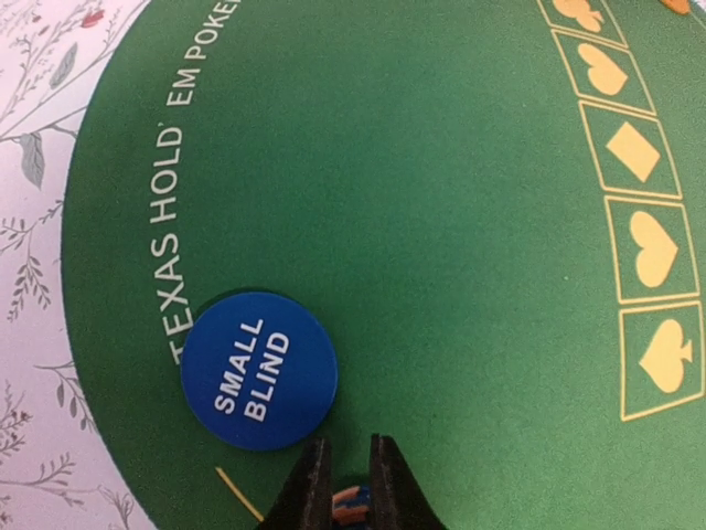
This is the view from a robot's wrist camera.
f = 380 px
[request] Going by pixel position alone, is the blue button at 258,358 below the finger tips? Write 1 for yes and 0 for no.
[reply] 0
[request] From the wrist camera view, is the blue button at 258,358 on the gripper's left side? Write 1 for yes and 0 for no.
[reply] 1
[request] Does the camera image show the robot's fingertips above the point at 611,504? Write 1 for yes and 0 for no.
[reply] 1
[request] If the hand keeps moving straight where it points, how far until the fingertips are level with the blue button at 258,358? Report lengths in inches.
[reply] 0.9 in
